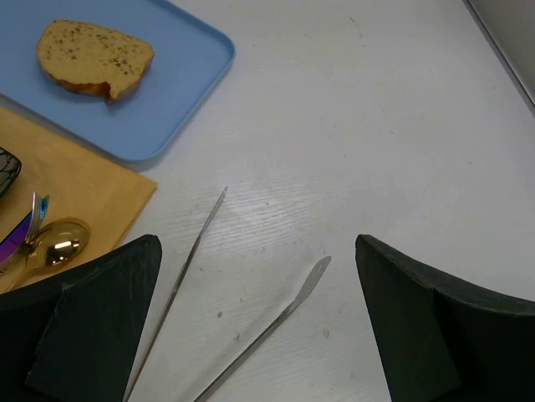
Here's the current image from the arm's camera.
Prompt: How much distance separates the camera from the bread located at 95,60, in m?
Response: Around 0.345m.

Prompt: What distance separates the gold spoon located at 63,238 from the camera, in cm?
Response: Around 29.6cm.

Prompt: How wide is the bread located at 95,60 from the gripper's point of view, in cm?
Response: Around 10.7cm.

